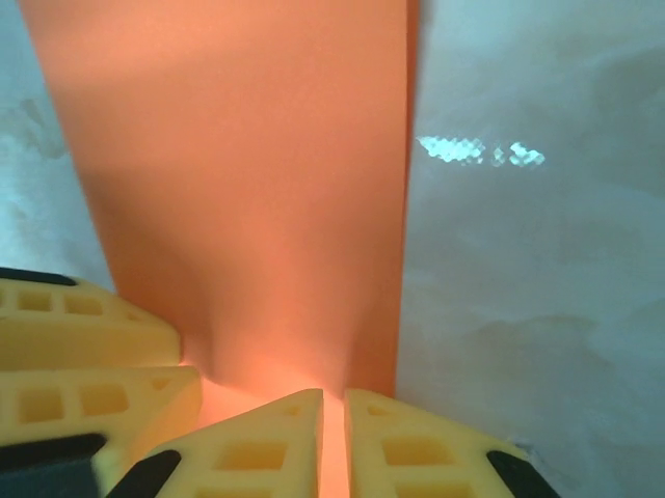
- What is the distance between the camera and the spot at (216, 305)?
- About 11.4 centimeters
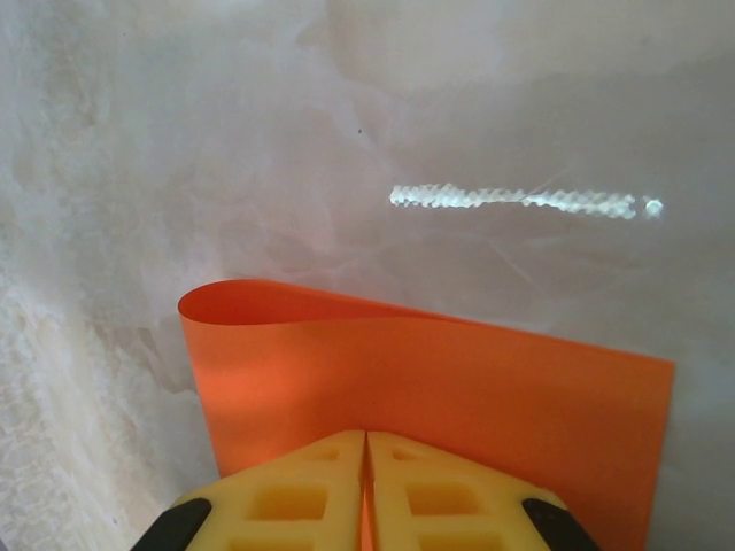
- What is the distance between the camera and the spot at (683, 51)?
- About 5.0 centimeters
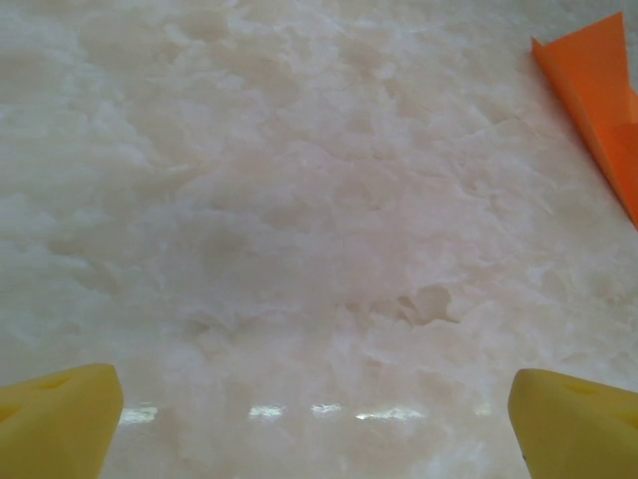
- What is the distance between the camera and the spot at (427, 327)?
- About 25.8 centimeters
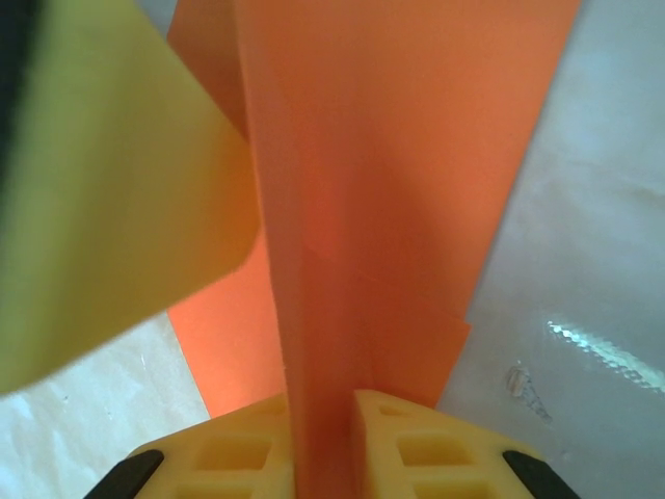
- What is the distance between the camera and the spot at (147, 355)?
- About 10.9 centimeters
